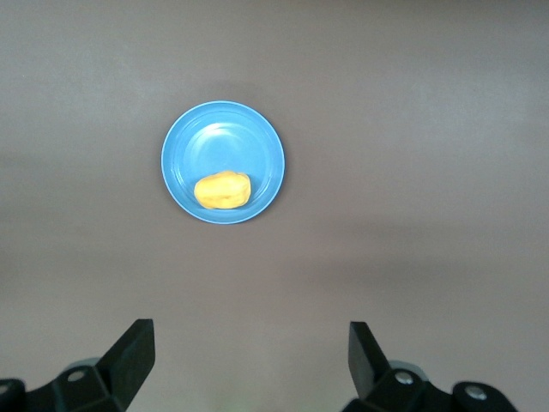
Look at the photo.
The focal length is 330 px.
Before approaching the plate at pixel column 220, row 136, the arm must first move 0.079 m left and 0.130 m up.
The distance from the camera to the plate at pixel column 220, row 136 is 0.546 m.
